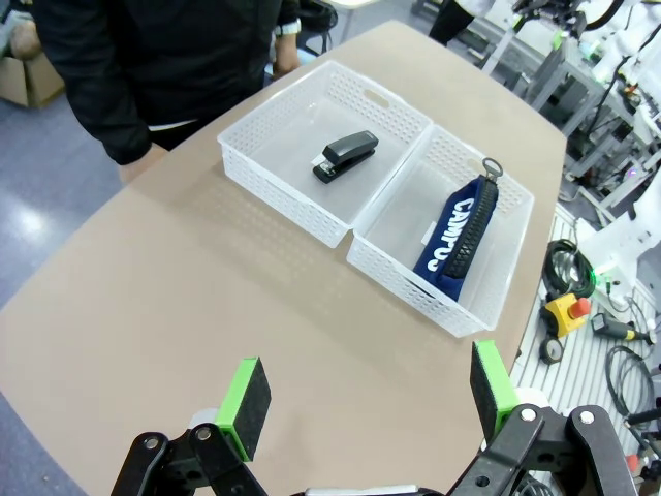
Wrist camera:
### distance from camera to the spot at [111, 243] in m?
0.429

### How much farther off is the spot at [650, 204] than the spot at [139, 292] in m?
0.208

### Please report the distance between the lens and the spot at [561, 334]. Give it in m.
0.674

